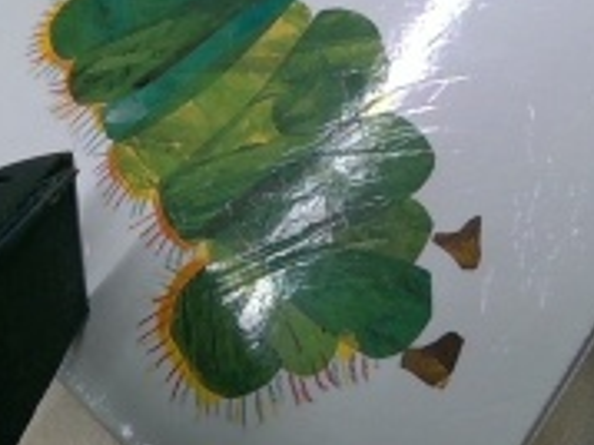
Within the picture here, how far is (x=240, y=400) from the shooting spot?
0.285 feet

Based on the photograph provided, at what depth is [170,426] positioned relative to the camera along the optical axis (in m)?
0.09

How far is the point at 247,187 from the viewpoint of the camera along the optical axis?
0.308 feet

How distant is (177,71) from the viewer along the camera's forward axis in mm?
104

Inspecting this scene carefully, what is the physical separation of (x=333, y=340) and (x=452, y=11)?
0.05 meters

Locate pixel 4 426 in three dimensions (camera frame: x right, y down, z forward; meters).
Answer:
(-0.030, 0.021, 0.077)

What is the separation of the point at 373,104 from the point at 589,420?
2.12 inches

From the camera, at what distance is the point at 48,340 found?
0.09 meters

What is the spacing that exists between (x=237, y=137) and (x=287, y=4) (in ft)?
0.07

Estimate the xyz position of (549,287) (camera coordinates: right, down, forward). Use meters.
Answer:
(0.028, 0.007, 0.080)

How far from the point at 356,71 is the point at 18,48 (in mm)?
64

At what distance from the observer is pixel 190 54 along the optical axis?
4.13 inches

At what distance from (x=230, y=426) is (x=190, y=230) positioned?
0.081 ft

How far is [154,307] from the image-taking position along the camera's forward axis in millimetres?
93

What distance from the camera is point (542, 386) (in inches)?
3.12

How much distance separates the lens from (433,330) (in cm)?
8.3

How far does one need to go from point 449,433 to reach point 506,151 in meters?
0.03

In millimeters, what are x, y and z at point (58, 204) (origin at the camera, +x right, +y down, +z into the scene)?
(-28, -2, 86)
